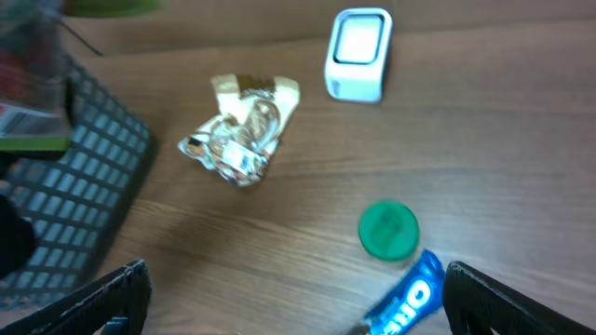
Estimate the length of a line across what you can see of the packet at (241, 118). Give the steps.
Actual size ≈ 18.4 cm
Edges: (215, 169), (263, 77)
Size in the image = √((263 − 215)² + (169 − 77)²) = 104 px
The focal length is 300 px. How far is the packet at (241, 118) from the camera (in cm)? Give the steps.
Distance from the camera = focal length × actual size ÷ size in the image = 300 × 18.4 ÷ 104 = 53.1 cm
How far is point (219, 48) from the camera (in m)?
0.690
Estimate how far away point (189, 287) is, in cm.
47.1
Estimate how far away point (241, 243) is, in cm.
47.2
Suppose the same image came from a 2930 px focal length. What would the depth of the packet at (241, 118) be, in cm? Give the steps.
Distance from the camera = focal length × actual size ÷ size in the image = 2930 × 18.4 ÷ 104 = 518.4 cm
